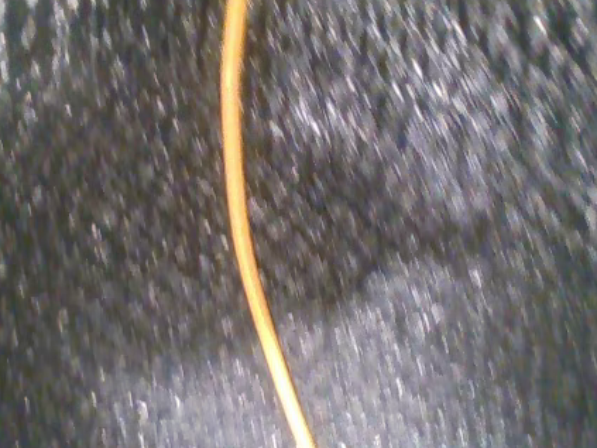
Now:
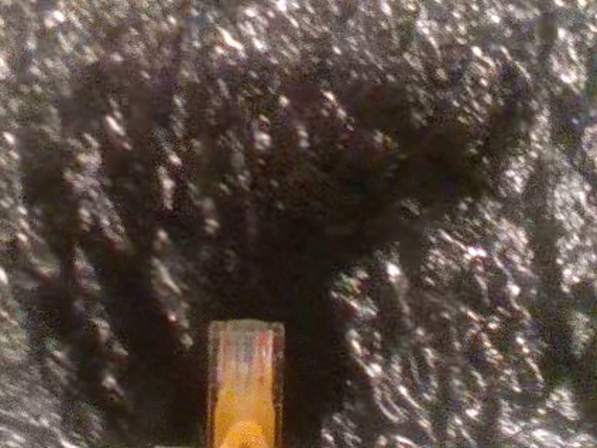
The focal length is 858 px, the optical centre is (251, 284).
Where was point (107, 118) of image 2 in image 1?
out of view
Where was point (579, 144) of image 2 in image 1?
out of view
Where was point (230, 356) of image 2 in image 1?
out of view
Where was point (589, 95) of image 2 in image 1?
out of view
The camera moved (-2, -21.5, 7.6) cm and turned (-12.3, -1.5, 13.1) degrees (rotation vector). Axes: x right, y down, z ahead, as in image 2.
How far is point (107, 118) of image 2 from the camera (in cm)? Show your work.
Same point in image 1: out of view, so can't triangulate
Estimated depth ≈ 12.0 cm
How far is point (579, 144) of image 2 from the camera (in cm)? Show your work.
Same point in image 1: out of view, so can't triangulate
Estimated depth ≈ 12.5 cm
